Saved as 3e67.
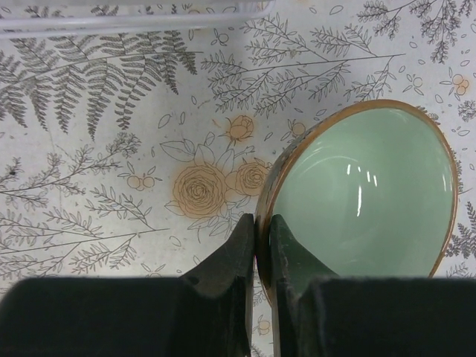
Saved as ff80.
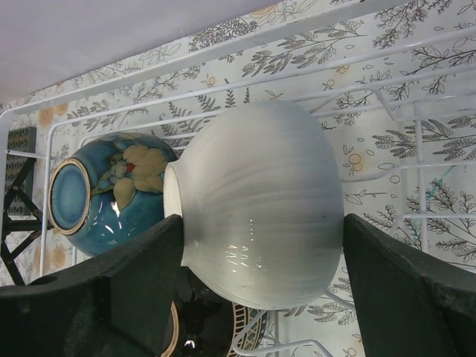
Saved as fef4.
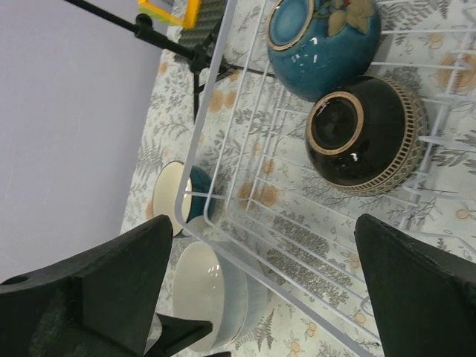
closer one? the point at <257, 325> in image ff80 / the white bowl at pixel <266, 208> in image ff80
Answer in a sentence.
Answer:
Measured from the camera, the closer of the point at <257, 325> in image ff80 and the white bowl at pixel <266, 208> in image ff80 is the white bowl at pixel <266, 208> in image ff80.
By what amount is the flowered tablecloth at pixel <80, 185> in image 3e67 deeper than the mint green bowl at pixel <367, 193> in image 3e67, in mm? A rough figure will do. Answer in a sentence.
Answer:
Along the optical axis, the flowered tablecloth at pixel <80, 185> in image 3e67 is offset behind the mint green bowl at pixel <367, 193> in image 3e67 by 60 millimetres.
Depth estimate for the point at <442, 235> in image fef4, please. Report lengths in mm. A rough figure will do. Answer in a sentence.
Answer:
The distance from the camera to the point at <442, 235> in image fef4 is 262 millimetres.
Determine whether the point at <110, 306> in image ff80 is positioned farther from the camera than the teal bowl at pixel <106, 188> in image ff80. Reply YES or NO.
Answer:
NO.
